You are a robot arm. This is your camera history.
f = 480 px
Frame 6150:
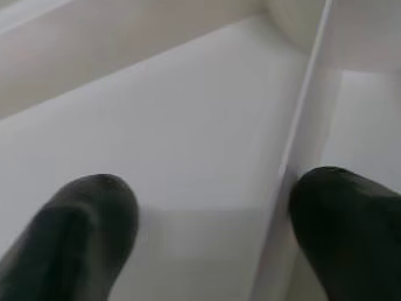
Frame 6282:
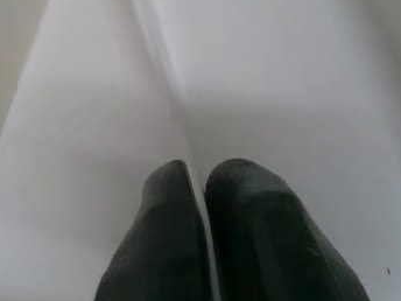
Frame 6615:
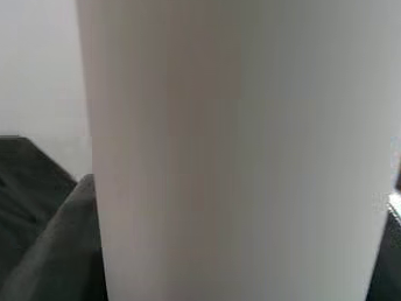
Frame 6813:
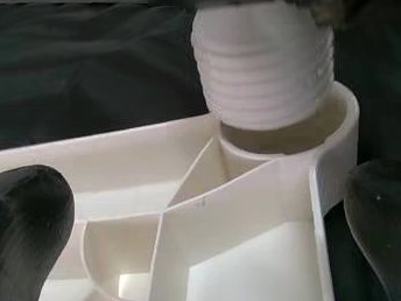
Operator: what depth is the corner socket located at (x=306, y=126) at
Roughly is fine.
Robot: 183 mm
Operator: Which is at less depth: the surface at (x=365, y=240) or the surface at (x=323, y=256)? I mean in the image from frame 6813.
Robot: the surface at (x=365, y=240)
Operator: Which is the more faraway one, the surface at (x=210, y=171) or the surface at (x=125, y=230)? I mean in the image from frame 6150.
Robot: the surface at (x=210, y=171)
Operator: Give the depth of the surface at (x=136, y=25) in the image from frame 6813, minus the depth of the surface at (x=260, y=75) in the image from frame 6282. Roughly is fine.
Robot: 241 mm
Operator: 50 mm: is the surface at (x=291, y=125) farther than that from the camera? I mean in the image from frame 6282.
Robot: yes
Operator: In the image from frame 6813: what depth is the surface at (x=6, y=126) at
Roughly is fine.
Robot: 306 mm
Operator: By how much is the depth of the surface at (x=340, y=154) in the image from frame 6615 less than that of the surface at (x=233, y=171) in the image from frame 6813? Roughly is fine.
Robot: 141 mm
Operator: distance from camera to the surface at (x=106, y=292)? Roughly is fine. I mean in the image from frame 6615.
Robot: 62 mm
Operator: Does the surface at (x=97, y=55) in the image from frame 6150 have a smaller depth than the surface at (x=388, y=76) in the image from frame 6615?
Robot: no
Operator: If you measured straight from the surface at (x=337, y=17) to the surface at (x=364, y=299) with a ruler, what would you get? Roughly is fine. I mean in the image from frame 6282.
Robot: 86 mm
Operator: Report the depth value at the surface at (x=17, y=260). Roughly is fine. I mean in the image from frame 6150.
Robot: 64 mm
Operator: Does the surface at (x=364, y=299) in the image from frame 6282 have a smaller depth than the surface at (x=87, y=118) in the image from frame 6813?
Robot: yes
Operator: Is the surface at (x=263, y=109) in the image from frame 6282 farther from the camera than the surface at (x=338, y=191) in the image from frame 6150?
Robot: yes
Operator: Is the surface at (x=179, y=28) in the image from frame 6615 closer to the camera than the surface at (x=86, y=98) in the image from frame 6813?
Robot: yes
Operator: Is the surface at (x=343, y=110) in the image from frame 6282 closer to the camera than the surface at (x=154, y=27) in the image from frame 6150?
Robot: yes
